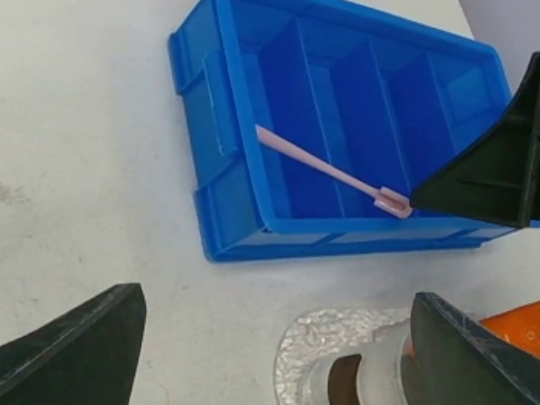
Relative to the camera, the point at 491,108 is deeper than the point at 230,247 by 0.205 m.
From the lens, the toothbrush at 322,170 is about 0.456 m away.
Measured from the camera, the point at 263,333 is 0.445 m away.
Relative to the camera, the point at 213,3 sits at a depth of 0.426 m.
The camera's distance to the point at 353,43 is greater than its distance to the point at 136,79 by 0.089 m.
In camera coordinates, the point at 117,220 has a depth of 0.411 m.
